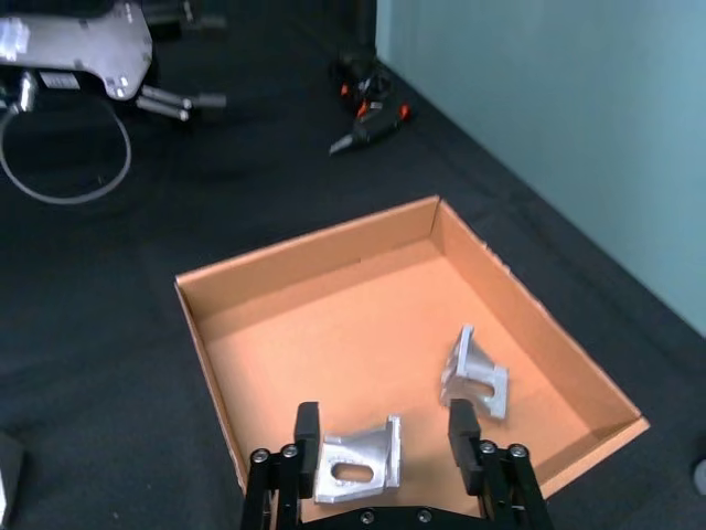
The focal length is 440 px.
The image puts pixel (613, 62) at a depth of 57.6 cm.
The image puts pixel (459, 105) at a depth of 88.4 cm.
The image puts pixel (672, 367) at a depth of 30.0 cm.
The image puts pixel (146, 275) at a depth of 31.8 cm.
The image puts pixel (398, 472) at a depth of 20.5 cm.
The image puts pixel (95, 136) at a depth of 41.9 cm.
